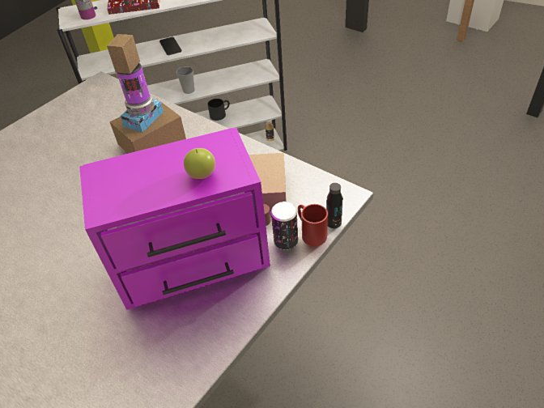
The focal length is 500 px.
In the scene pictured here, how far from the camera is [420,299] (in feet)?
6.699

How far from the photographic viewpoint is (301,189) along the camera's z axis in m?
1.480

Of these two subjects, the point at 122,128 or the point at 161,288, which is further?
the point at 122,128

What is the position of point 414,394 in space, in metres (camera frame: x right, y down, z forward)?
(0.508, 0.681, 1.779)

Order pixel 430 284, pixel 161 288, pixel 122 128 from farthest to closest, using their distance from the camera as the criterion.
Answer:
pixel 430 284, pixel 122 128, pixel 161 288

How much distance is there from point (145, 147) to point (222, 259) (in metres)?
0.565

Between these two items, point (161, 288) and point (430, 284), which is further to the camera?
point (430, 284)

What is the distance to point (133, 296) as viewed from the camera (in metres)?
1.189

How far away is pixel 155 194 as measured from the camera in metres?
1.070

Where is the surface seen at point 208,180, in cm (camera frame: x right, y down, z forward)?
(-13.8, -5.2, 109.1)

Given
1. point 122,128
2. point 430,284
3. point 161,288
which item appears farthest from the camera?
point 430,284

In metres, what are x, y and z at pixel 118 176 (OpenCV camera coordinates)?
(-0.340, -0.062, 1.119)

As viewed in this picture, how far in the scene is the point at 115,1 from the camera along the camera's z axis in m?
2.045

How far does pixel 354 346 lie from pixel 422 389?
28.4cm

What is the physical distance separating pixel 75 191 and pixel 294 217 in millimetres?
718

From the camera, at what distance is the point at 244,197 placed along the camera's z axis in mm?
1076

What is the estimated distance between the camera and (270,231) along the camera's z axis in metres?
1.376

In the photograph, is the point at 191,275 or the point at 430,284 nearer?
the point at 191,275

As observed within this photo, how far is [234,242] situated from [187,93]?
1.384 m

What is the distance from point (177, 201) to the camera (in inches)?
41.38

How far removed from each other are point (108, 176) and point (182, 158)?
0.166 m

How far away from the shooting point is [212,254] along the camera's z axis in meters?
1.174

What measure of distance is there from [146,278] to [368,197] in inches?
26.08
